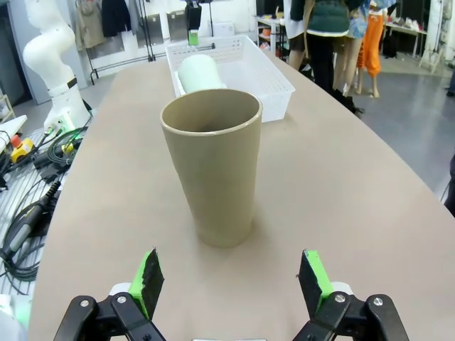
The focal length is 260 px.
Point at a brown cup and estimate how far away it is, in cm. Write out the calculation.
Pixel: (229, 117)
Endpoints: (174, 164), (256, 170)
Size in pixels = √((256 − 174)² + (170 − 164)²) = 82 px
Actual size ≈ 7.3 cm
Distance from the camera = focal length × actual size / size in pixels = 260 × 7.3 / 82 = 23.1 cm
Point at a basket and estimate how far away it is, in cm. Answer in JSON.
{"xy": [245, 69], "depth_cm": 63.2}
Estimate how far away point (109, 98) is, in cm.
67.7
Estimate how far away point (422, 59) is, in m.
3.749
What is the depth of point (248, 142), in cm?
20.1
